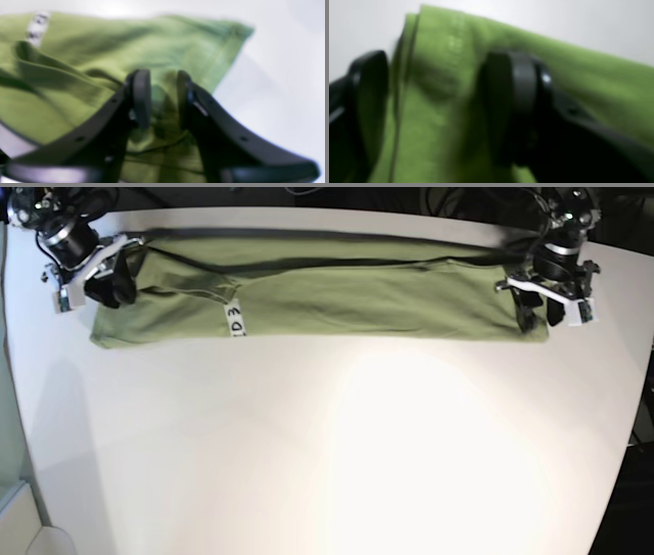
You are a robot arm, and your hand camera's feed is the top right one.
Depth reading at the shirt at (618, 91) (inches)?
5.5
What is the true 3D distance from the surface at (379, 140) to the shirt at (618, 91) (inches)?
4.3
Work out how far the surface at (539, 40) is from the camera's viewpoint. Use inches.
5.3
Is distance camera to the surface at (527, 74) smaller than 6 inches? Yes or no?
yes
As seen in the photo, which lies farther from the camera: the surface at (358, 129) or the surface at (470, 167)?
surface at (470, 167)
